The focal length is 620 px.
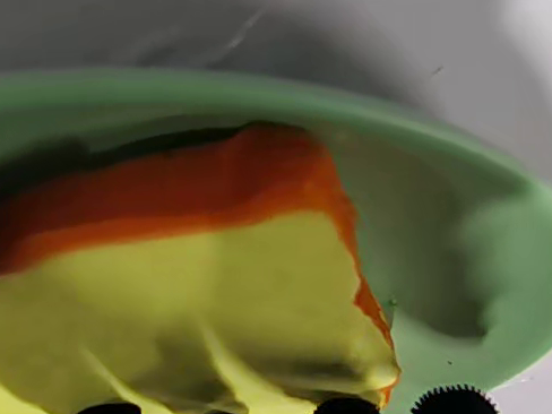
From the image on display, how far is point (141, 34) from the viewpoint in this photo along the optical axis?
8.0cm

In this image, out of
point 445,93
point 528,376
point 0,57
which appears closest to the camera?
point 0,57

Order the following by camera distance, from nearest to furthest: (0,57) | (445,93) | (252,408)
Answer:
(0,57) → (445,93) → (252,408)

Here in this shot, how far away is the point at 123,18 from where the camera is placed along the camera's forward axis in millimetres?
78

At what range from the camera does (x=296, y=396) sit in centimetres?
12.7

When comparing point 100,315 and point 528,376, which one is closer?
point 100,315

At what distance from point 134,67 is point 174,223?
0.022 m

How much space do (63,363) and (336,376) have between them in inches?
2.07

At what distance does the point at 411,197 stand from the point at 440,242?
0.014 meters

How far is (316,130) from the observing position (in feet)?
0.276

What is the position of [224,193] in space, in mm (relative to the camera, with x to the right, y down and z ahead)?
(-7, -2, 79)

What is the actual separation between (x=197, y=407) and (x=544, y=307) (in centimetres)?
6.9

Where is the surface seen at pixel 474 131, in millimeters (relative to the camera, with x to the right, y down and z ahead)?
(31, -11, 109)

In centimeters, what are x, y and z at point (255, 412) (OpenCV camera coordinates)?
(-0.5, 4.5, 13.4)

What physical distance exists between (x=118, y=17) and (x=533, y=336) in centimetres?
9.8

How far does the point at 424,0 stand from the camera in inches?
3.34

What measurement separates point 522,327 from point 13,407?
106 mm

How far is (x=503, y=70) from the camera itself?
3.86 inches

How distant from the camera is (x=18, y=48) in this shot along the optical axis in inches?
3.07

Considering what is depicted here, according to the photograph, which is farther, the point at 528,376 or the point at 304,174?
the point at 528,376

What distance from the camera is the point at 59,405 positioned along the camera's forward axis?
0.124 m

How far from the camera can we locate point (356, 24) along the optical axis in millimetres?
86

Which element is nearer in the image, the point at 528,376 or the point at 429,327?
the point at 429,327
